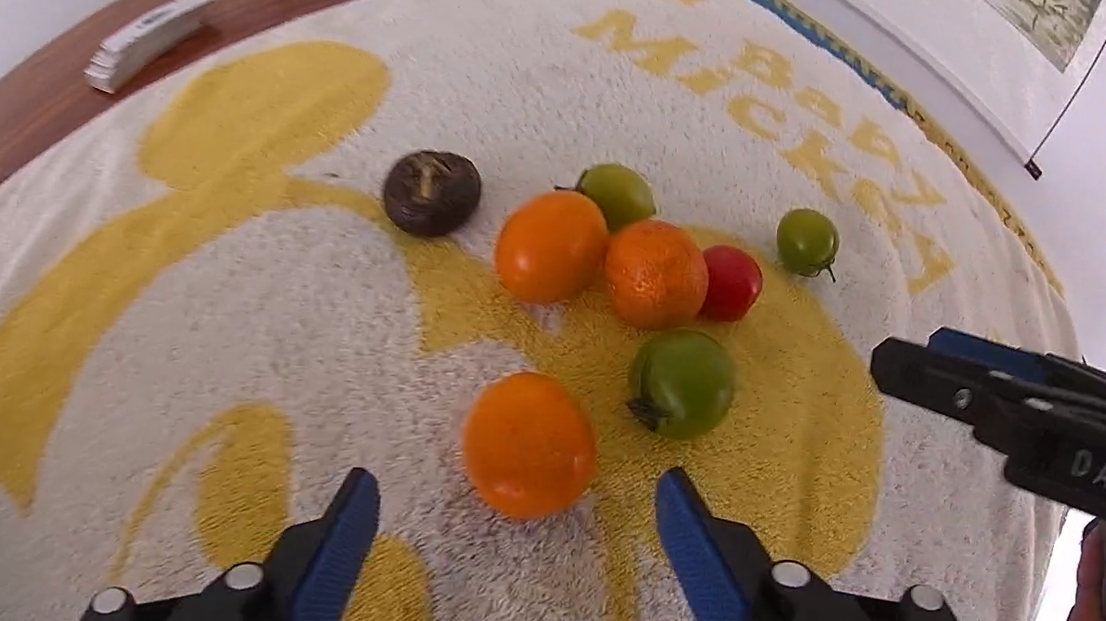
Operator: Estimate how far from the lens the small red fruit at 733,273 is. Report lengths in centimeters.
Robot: The depth is 17.0cm.
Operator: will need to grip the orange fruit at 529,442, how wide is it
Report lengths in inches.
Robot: 1.4in, roughly.
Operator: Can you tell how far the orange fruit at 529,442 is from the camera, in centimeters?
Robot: Roughly 13.0cm from the viewpoint.
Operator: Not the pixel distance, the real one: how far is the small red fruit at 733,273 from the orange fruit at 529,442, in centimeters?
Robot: They're about 10.1cm apart.
